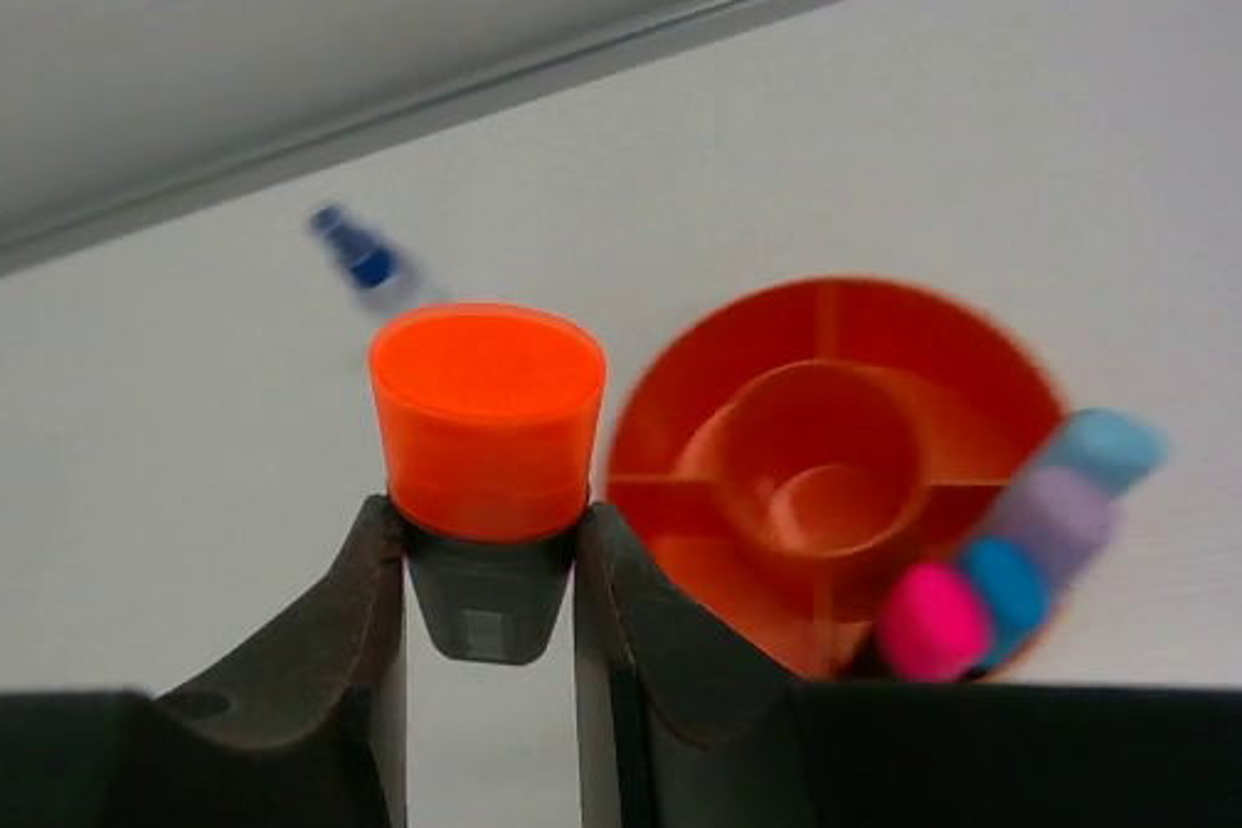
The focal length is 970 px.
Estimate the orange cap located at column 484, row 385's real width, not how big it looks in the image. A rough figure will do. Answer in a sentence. The breadth of the orange cap located at column 484, row 385 is about 0.03 m.
